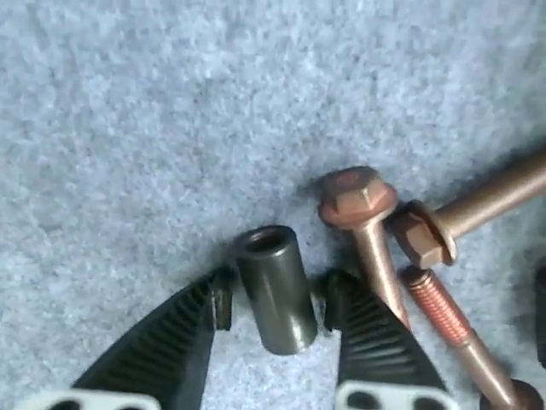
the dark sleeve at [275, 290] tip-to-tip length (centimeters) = 4.2
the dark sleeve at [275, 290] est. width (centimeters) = 1.9
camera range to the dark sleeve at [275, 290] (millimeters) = 119
